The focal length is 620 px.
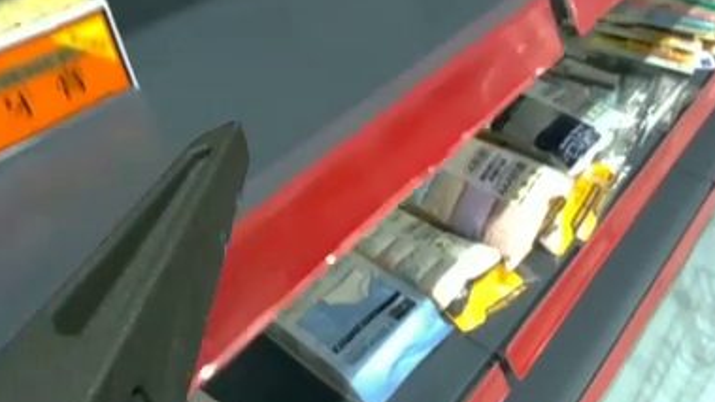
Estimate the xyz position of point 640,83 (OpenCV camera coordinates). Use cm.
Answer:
(41.1, -16.9, 85.2)

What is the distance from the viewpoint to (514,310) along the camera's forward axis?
2.262 feet

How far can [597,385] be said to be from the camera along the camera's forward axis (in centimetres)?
103.2

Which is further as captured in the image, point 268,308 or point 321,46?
point 321,46

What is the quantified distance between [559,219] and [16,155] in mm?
587

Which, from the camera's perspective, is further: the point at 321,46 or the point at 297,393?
the point at 297,393

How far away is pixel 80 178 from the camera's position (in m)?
0.268

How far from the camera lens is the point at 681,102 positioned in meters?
0.886

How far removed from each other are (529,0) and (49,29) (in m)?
0.233

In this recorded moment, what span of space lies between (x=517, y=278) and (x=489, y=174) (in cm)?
12.8

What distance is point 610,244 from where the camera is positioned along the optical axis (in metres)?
0.774

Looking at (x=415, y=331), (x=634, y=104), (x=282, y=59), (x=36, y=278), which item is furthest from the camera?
(x=634, y=104)

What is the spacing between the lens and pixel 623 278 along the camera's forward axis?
1132 mm

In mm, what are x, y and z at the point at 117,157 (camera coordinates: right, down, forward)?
(-98, -18, 275)

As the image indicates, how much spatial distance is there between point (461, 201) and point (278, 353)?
270mm

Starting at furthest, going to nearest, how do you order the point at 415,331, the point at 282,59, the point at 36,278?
the point at 415,331, the point at 282,59, the point at 36,278

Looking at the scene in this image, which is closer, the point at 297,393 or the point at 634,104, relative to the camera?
the point at 297,393

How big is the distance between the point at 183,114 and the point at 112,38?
1.71 inches

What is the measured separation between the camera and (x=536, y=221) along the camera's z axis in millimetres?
705

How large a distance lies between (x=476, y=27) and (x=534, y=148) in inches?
17.88

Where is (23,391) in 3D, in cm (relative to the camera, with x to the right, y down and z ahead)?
(-3.8, 2.2, 7.8)

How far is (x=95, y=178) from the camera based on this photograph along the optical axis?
26.6cm

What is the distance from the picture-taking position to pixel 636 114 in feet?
2.721
